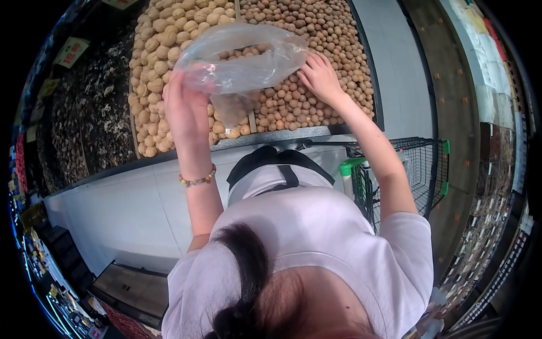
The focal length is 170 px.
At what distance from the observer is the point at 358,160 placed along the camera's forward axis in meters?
0.444

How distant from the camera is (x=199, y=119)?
21.6cm

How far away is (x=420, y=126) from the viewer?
1195 millimetres

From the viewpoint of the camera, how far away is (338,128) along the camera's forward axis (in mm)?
488

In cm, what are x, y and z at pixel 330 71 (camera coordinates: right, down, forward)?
(13.0, -24.0, 33.6)

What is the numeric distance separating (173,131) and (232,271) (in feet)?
0.594

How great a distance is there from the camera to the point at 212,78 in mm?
177

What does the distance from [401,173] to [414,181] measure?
3.109 feet

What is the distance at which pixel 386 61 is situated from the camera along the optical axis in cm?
115.3

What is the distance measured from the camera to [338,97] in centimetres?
34.4

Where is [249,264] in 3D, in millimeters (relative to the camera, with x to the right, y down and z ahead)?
(-24, 87, 153)

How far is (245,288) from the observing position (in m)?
0.142

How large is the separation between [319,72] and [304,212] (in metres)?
0.311

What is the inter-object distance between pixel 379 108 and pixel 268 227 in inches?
19.15

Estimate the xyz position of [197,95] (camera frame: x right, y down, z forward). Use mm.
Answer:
(-109, -113, 210)

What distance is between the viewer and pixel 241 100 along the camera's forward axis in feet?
1.222
